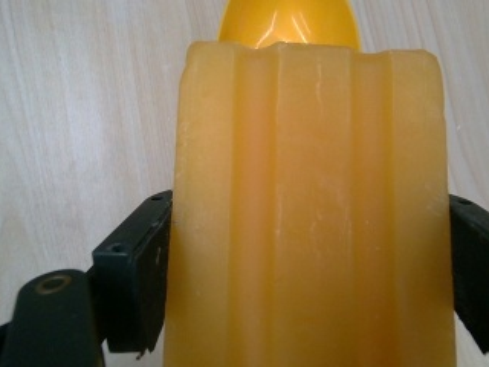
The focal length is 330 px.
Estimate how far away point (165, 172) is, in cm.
20.7
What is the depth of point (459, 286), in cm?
7.9
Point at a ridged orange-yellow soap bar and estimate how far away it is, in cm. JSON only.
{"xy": [310, 269], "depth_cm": 7.6}
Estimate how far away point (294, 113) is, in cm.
8.0
